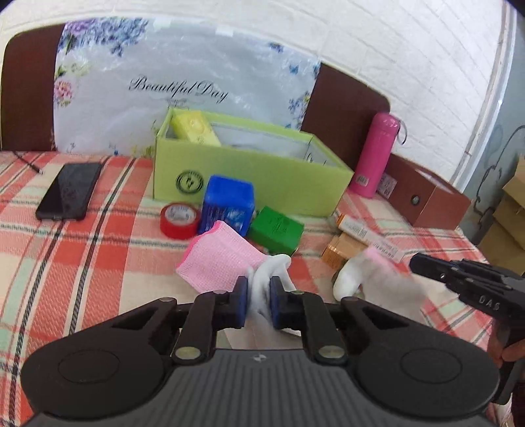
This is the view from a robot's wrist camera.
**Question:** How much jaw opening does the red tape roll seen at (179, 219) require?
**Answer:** 44 millimetres.

